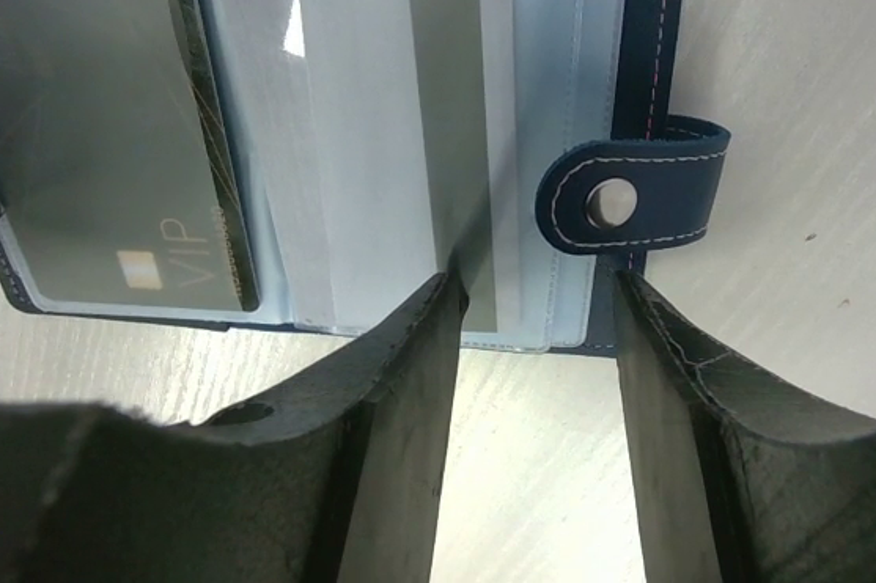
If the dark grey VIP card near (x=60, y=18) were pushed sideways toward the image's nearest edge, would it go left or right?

left

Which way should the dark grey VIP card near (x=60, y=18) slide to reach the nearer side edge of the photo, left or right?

left

